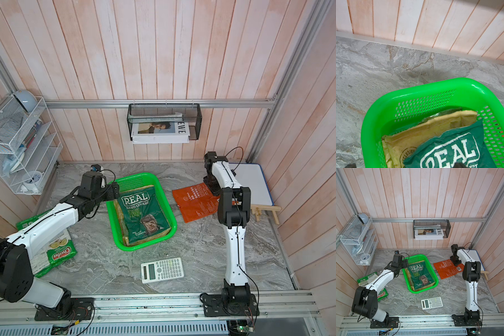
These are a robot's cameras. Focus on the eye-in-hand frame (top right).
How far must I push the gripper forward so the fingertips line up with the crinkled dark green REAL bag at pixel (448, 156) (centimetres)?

Still 7.7 cm.

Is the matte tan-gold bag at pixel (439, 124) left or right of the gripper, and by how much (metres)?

Looks like 0.071 m to the right.

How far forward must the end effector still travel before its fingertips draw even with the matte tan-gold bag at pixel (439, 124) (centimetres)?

The matte tan-gold bag at pixel (439, 124) is 13.0 cm ahead.

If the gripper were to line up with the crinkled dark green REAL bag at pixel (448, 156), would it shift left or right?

The crinkled dark green REAL bag at pixel (448, 156)? right.

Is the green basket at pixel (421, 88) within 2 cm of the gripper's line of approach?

no

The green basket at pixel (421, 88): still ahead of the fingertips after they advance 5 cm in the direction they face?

yes

